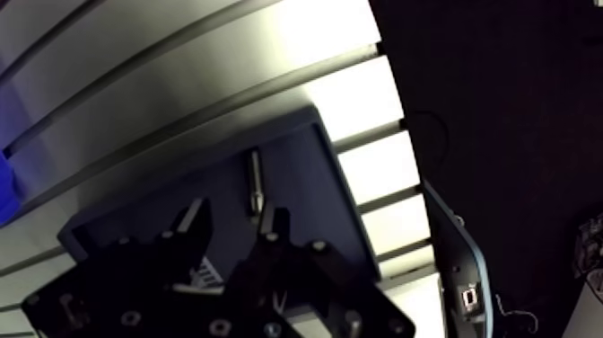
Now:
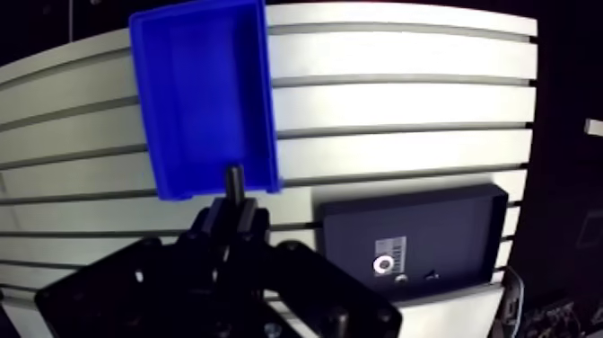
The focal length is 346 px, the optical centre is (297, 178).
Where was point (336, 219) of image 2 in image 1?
[93, 230]
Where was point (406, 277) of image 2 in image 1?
hidden
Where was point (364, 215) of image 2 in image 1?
[117, 217]
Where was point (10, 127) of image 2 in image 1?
out of view
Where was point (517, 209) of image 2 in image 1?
[404, 135]
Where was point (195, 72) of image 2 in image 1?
out of view
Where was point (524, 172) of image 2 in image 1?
[382, 62]
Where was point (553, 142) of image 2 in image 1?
[560, 24]
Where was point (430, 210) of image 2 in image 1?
[203, 187]
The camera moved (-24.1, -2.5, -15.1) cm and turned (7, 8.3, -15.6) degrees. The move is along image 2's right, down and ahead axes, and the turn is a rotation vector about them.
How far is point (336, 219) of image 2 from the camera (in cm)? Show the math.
Same point in image 1: (93, 230)
Lens distortion: too large to triangulate
Depth by eye: about 35.6 cm
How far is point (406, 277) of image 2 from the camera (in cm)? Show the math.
Same point in image 1: hidden, so can't triangulate
Depth by eye: about 38.8 cm
